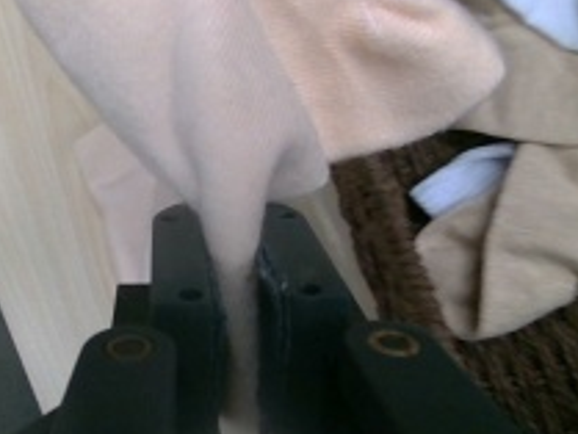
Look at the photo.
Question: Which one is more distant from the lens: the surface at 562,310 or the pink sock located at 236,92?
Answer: surface at 562,310

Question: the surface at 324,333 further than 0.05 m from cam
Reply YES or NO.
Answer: YES

